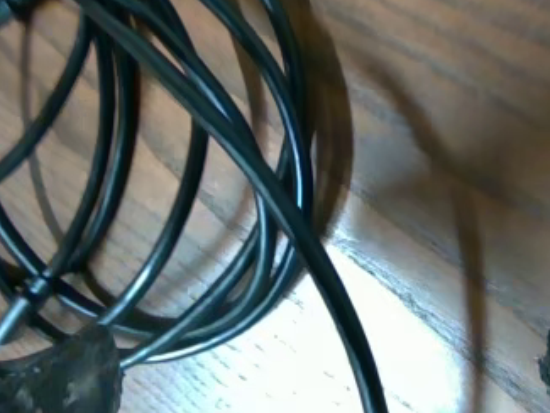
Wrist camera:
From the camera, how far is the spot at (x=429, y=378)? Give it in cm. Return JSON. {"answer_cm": 12.9}
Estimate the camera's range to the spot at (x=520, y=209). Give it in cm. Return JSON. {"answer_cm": 11.4}
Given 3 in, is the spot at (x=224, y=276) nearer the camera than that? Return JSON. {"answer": false}
